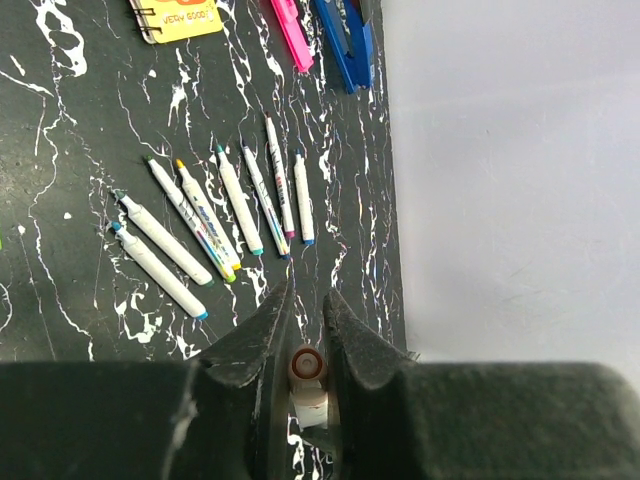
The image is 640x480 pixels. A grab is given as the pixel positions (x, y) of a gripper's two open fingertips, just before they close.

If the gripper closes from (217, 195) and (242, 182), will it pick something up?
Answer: Yes

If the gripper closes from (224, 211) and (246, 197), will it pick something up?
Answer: Yes

